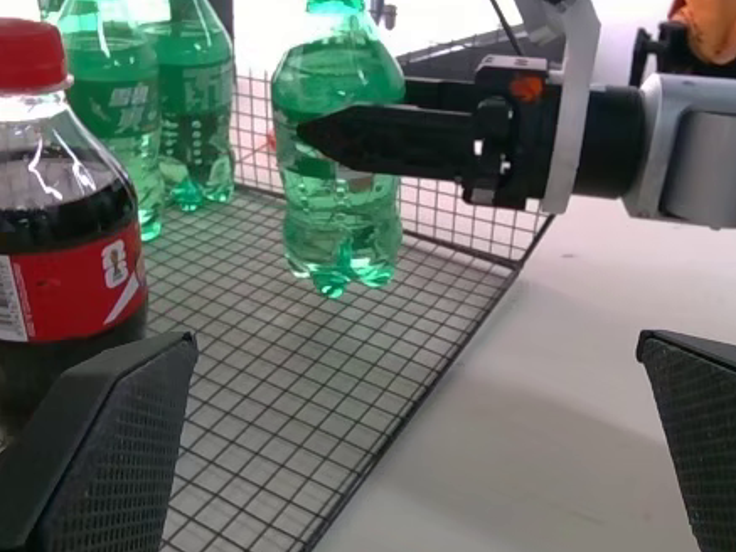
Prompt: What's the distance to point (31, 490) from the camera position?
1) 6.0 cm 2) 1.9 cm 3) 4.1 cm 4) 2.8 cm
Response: 1

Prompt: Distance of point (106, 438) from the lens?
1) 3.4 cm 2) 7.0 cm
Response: 2

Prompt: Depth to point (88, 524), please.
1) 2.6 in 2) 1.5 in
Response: 1

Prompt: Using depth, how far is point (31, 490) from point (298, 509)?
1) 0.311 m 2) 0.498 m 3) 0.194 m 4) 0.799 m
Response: 3

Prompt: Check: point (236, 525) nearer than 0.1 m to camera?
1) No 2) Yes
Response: 1

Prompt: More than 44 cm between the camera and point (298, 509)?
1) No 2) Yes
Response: 1

